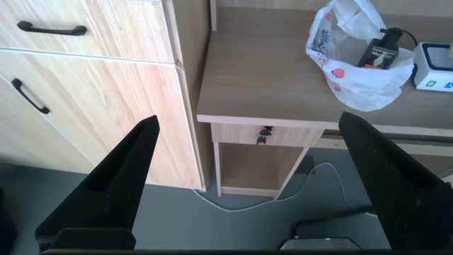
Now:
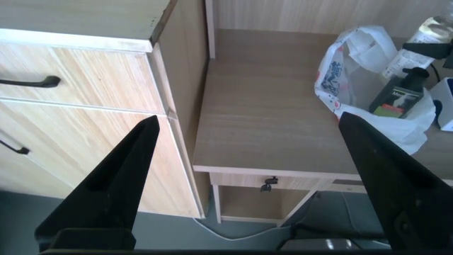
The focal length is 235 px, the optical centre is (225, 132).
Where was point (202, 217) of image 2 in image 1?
[203, 189]
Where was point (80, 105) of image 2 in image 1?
[101, 56]
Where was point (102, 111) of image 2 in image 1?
[119, 62]
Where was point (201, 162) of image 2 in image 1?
[203, 112]
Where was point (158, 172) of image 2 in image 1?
[165, 132]
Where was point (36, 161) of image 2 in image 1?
[54, 123]
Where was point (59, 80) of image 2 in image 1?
[86, 30]
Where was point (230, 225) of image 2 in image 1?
[230, 198]
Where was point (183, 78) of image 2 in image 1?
[189, 36]
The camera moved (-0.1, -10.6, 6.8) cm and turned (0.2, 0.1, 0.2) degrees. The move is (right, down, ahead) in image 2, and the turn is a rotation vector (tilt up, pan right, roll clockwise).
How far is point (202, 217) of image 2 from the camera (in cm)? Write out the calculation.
Match in image 1: (203, 189)
Lens distortion: small
Without the rotation = (203, 189) rotated by (-0.2, -0.1, -0.2) degrees = (203, 190)
Parallax in y = 190 − 217 = -27 px
Pixels from centre = 190 − 132 = 58 px
Depth = (focal length × move down − pixels from centre × move ahead) / parallax = (235 × (-10.6) − 58 × 6.8) / (-27) = (-2491 − 394.4) / (-27) = -2885.4 / (-27) = 106.9 cm
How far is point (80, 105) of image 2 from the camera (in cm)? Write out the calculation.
Match in image 1: (101, 56)
Lens distortion: small
Without the rotation = (101, 56) rotated by (-0.2, -0.1, -0.2) degrees = (100, 57)
Parallax in y = 57 − 105 = -48 px
Pixels from centre = 57 − 132 = -75 px
Depth = (focal length × move down − pixels from centre × move ahead) / parallax = (235 × (-10.6) − (-75) × 6.8) / (-48) = (-2491 − (-510)) / (-48) = -1981 / (-48) = 41.3 cm
